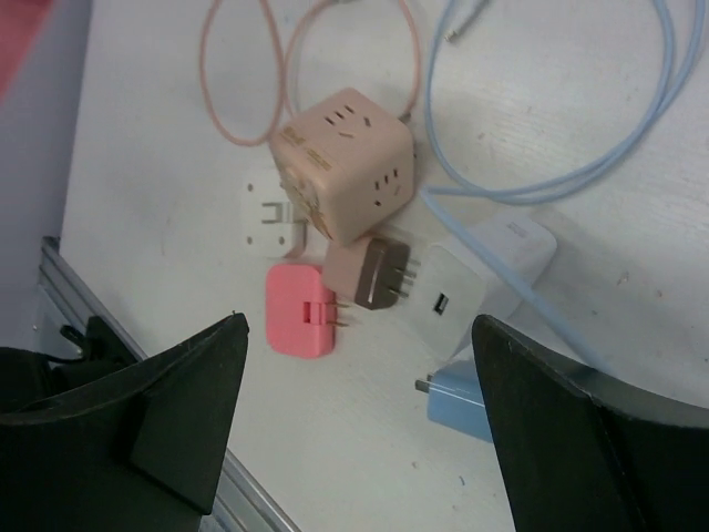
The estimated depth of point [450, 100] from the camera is two hundred forty-four millimetres.
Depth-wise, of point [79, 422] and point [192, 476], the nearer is point [79, 422].
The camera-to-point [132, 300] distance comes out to four hundred eighty-two millimetres.
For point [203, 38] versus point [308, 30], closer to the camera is point [308, 30].
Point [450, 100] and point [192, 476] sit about two hundred twenty-one millimetres from each other.
